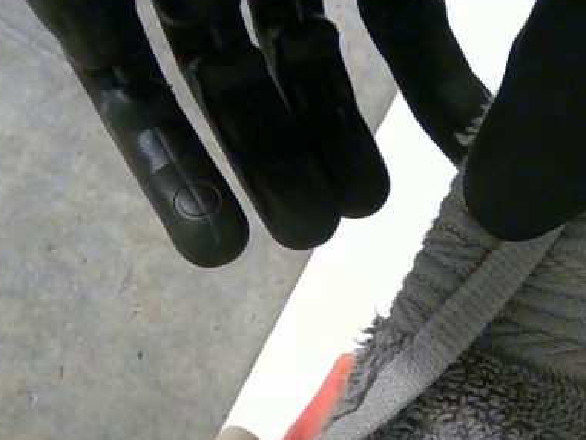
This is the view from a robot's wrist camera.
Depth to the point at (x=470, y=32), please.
536 mm.
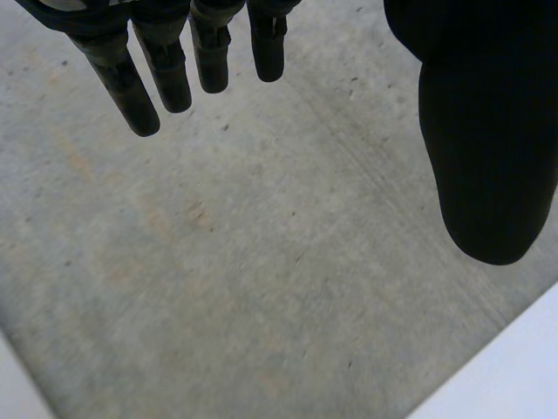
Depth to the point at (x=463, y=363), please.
454 mm.
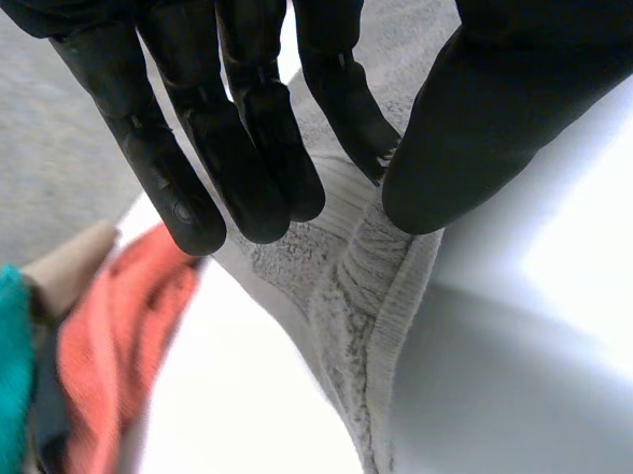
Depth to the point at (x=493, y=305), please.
192 mm.
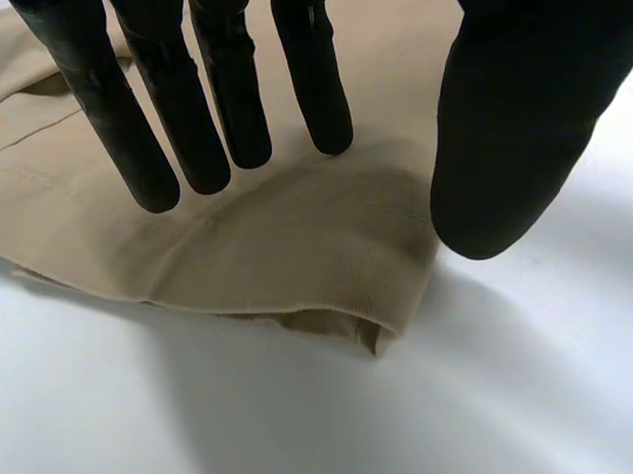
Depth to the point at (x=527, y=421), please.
191 mm.
